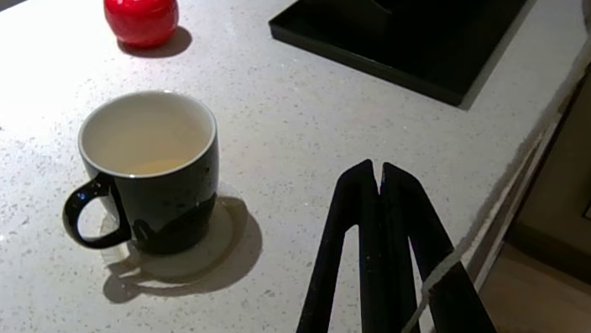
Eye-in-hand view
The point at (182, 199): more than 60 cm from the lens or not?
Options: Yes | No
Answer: No
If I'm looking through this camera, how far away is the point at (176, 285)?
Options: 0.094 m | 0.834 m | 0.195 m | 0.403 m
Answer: 0.403 m
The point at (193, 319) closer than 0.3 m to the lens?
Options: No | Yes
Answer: No
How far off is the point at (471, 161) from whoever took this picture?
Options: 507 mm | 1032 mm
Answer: 507 mm
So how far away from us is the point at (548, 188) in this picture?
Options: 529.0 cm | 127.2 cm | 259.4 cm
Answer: 127.2 cm
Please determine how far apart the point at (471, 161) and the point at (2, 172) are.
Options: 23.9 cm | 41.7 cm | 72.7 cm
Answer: 41.7 cm
